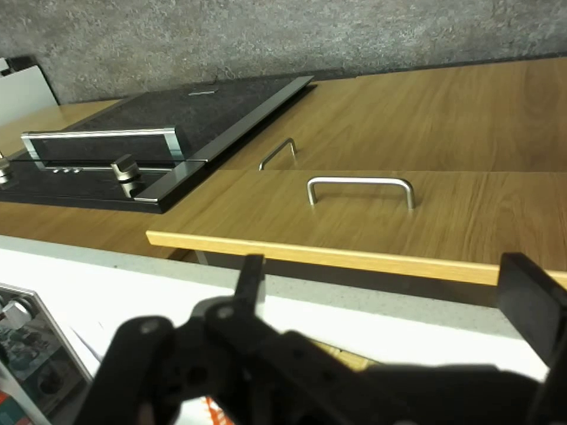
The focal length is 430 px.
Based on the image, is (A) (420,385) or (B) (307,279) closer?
(A) (420,385)

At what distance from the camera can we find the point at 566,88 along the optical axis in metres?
0.66

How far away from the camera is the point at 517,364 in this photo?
300 millimetres

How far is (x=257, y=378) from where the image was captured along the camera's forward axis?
95mm

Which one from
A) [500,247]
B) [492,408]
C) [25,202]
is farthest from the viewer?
[25,202]

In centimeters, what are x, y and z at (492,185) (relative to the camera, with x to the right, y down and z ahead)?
(20.6, -2.7, 42.3)

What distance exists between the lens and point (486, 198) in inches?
16.20

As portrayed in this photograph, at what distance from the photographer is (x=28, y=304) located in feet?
2.10

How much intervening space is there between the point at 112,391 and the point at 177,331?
0.03m

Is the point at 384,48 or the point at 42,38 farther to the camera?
the point at 42,38

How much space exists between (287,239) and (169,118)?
634 mm

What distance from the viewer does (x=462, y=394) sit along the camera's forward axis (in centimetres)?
8.7

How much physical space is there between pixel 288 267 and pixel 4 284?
0.46m

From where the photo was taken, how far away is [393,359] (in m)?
0.35

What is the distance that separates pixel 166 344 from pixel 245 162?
60.2cm

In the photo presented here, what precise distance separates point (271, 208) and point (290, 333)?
395 mm

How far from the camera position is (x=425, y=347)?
1.084ft

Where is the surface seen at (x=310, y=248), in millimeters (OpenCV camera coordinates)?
(25, 34, 405)

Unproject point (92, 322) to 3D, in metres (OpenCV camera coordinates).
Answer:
(-0.250, 0.145, 0.576)

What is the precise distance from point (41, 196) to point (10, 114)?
1.03 m

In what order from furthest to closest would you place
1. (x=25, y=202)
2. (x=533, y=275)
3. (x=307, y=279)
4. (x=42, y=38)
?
(x=42, y=38) > (x=25, y=202) > (x=307, y=279) > (x=533, y=275)

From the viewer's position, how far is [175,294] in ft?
1.47
